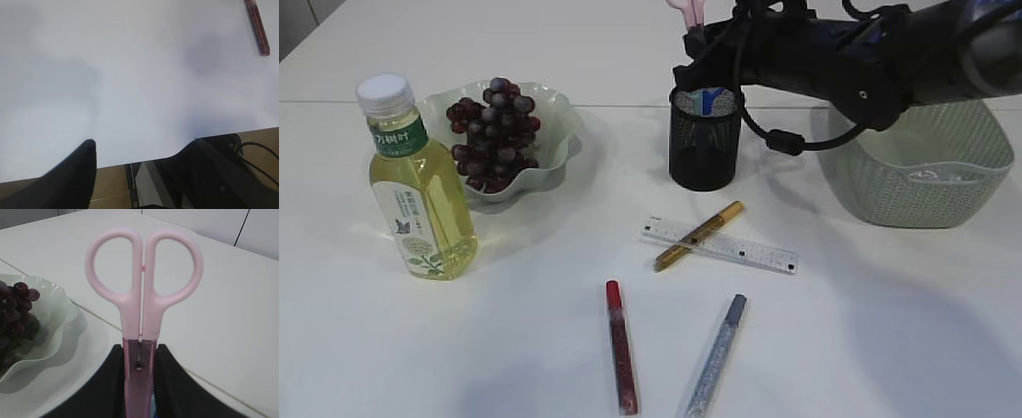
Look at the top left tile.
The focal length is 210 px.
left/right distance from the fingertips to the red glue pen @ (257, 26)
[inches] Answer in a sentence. The TCP must translate sideways to align with the red glue pen @ (257, 26), by 7.5in to the right.
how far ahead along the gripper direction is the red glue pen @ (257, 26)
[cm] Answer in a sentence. The gripper's remaining advance to be level with the red glue pen @ (257, 26) is 27.8cm.
